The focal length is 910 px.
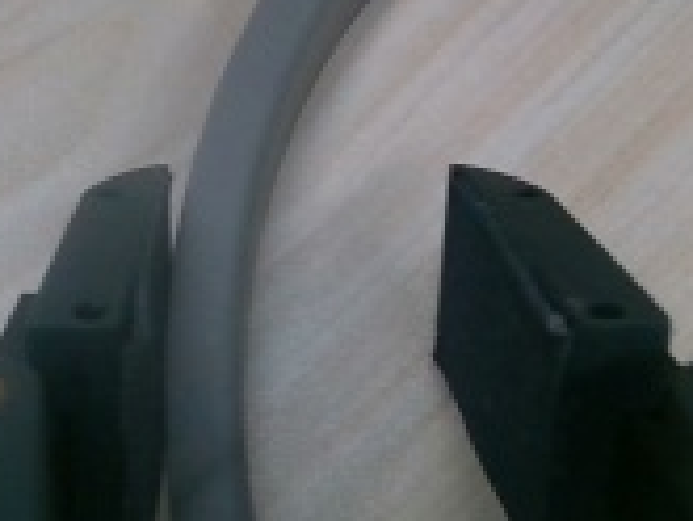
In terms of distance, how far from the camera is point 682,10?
5.41 inches

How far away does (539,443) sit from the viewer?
78 mm

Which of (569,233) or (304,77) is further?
(304,77)

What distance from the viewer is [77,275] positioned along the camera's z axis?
7.4 cm

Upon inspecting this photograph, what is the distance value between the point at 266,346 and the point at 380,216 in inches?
0.90

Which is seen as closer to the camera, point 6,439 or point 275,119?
point 6,439

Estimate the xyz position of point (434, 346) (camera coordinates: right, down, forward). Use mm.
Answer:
(10, 10, 115)

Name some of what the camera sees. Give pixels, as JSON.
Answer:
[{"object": "grey ring", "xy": [258, 107]}]

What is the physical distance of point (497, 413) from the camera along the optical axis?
0.281 feet

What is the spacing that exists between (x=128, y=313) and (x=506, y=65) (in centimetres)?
7.7

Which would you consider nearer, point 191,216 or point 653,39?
point 191,216

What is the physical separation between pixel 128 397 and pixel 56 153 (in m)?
0.055

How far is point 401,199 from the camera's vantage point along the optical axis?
0.121 meters

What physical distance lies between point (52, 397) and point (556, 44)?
0.302 feet

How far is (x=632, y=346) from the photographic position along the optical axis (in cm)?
7.3

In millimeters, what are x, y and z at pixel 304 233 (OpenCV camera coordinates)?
(-6, -4, 117)

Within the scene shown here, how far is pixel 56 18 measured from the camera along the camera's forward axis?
123 mm

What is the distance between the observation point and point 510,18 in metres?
0.133
